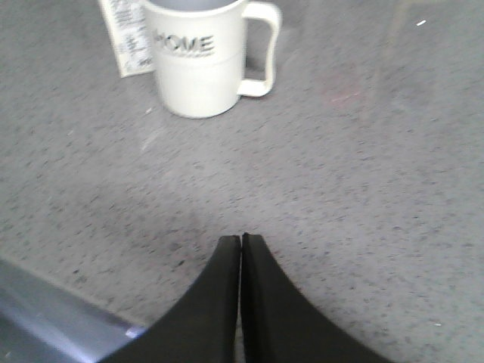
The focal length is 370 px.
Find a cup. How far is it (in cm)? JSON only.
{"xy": [197, 37], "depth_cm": 26.8}
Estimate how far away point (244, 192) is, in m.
0.278
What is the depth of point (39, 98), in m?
0.346
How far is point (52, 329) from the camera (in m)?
0.223
